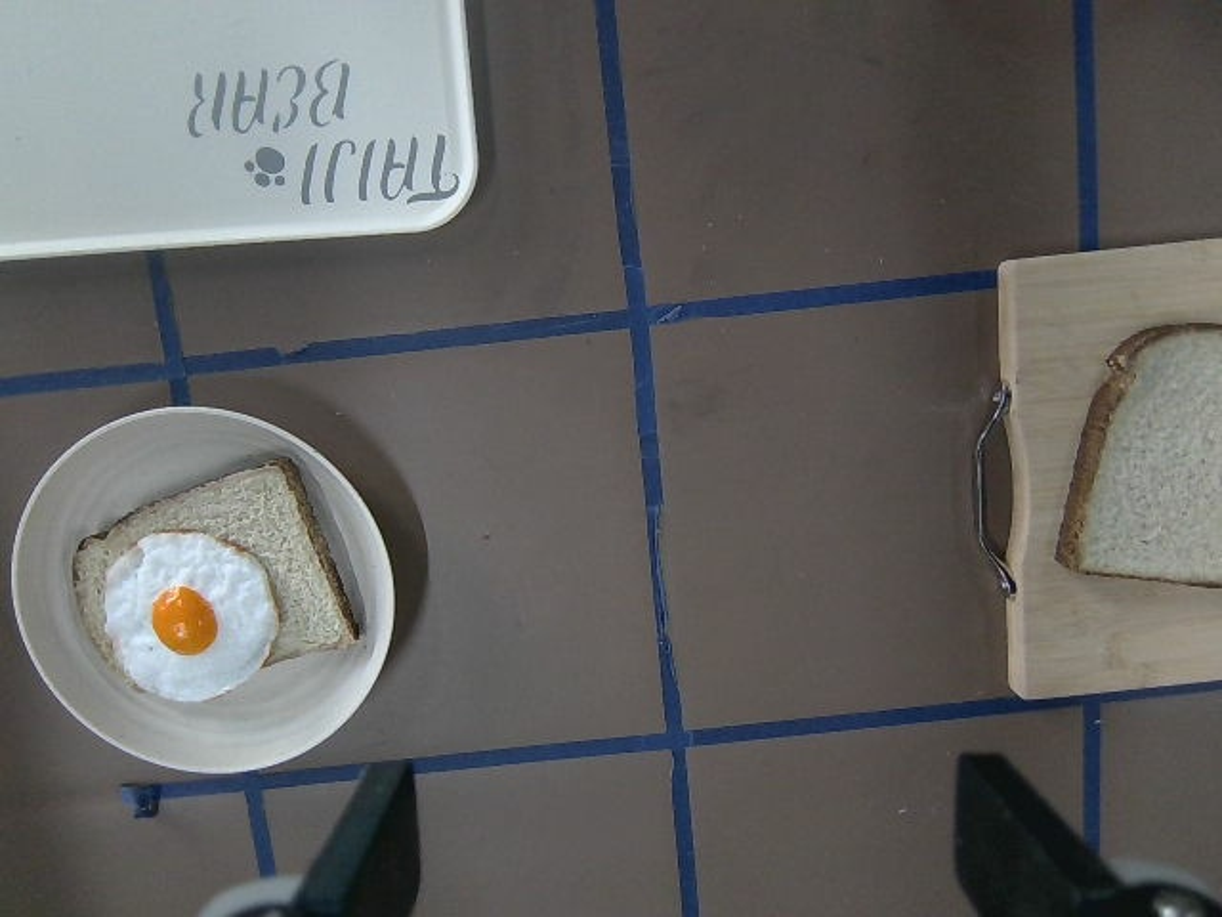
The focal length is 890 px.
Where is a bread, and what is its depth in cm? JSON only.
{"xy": [1142, 505], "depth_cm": 45.6}
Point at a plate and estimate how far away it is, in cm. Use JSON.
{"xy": [146, 457], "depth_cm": 46.1}
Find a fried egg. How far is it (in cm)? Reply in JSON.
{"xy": [193, 619], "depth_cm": 45.9}
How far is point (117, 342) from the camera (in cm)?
46.6
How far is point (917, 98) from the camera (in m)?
0.45
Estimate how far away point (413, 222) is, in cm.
45.0
